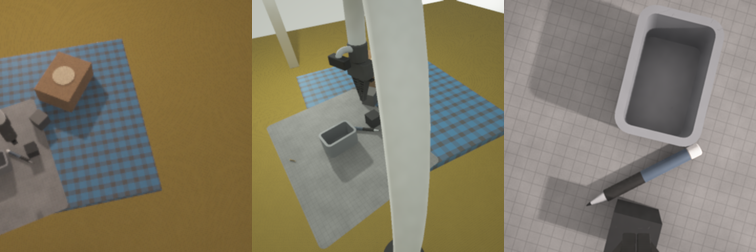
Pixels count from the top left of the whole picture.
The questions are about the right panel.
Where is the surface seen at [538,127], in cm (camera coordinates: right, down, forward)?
(-9.1, 0.1, 26.3)

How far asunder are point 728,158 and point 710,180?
2.8 cm

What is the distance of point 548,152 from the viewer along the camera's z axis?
0.262 meters

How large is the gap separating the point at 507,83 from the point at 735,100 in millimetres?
229

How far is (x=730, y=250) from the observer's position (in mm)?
254

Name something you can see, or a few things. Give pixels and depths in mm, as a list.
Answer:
- bin (669, 75): 256 mm
- block (633, 223): 216 mm
- marker (647, 174): 246 mm

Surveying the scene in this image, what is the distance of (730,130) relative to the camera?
0.256 meters

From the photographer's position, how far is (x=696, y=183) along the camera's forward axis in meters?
0.257

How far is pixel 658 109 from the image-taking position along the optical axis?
25.6cm

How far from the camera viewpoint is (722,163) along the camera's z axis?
10.08 inches

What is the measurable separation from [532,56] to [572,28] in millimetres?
49

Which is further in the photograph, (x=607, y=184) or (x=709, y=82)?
(x=607, y=184)

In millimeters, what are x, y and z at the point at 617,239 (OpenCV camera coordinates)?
(-10, 94, 216)

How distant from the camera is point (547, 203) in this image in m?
0.261

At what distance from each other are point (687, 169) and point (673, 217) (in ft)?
0.165

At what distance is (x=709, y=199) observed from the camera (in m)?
0.256
